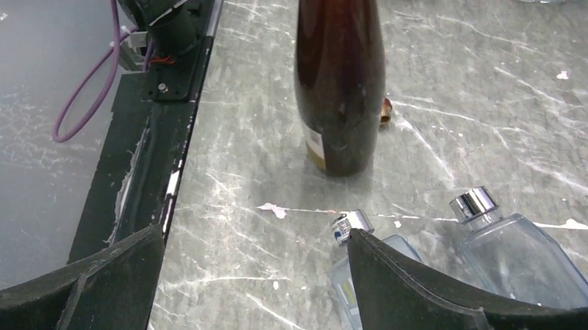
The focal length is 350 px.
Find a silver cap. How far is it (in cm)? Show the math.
Pixel: (474, 202)
Opposite edges: (467, 191), (479, 215)
Size in the image = √((479 - 467)² + (215 - 191)²) = 27 px
True size ≈ 2.2 cm
Depth = focal length · true size / size in the image = 350 · 2.2 / 27 = 28.5 cm
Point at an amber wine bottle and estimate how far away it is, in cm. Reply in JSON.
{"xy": [340, 52], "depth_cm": 24.0}
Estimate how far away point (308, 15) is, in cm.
23.3
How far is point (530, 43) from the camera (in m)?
0.417
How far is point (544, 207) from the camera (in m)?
0.347
